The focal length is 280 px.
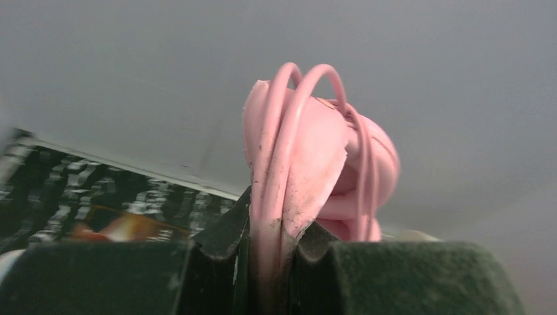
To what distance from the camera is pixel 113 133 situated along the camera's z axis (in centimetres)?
61.1

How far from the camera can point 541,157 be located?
2.039ft

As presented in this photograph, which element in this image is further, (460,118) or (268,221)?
(460,118)

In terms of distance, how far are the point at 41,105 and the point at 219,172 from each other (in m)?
0.38

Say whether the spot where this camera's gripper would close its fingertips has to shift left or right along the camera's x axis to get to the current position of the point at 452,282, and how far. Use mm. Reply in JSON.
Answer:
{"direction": "right", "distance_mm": 23}

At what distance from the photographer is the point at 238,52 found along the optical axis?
47.4cm

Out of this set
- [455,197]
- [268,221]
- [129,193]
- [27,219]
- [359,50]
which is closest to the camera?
[268,221]

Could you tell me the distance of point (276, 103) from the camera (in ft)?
0.34

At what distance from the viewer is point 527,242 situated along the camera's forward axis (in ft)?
2.32

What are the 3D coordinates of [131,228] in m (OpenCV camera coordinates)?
(-0.291, 0.139, 0.577)

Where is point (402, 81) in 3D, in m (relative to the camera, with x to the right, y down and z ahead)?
(0.232, -0.142, 0.506)

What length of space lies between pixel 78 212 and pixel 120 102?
0.23 metres

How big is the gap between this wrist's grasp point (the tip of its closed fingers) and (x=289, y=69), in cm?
6.4

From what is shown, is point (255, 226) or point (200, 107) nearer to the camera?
point (255, 226)

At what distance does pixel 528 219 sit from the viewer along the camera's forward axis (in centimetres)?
72.2

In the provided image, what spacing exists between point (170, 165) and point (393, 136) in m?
0.51

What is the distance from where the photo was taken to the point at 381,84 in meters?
0.51

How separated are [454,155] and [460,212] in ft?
0.83

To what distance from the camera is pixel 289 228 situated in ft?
0.29

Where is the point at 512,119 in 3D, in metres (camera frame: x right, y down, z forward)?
(0.471, -0.081, 0.553)

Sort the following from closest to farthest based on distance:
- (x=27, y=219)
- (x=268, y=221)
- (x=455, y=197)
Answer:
1. (x=268, y=221)
2. (x=27, y=219)
3. (x=455, y=197)

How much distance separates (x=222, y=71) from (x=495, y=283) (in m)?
0.51

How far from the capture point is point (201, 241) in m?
0.08

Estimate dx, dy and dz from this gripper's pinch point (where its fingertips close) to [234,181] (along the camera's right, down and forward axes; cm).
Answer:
(-9.5, 3.6, 56.7)

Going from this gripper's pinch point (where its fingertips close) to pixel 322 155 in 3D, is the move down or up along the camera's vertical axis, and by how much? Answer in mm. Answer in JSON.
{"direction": "up", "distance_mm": 19}

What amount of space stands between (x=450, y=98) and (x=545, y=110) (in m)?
0.19
